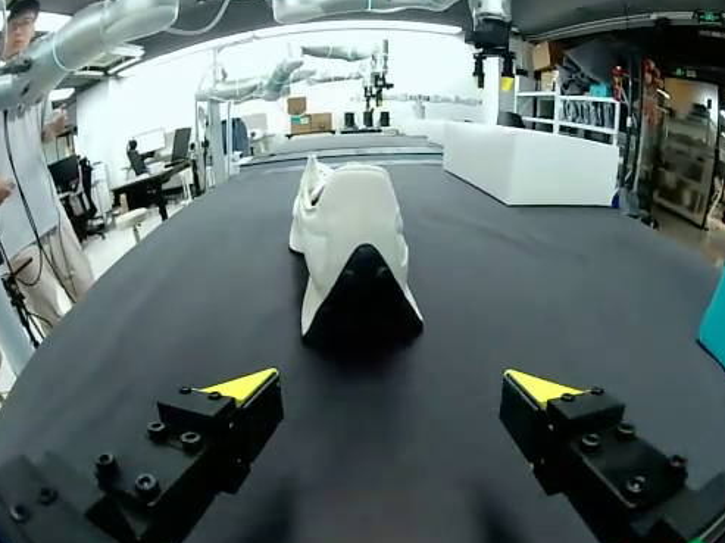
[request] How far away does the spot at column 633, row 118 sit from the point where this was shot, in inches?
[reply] Approx. 74.4 inches.
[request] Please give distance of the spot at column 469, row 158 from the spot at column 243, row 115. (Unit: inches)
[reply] Approx. 181.9 inches.
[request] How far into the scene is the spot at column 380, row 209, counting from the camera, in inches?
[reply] Approx. 6.9 inches.
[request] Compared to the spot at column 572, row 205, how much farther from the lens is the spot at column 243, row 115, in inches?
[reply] Approx. 142.2 inches.
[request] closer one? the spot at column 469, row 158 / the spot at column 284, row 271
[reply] The spot at column 284, row 271.
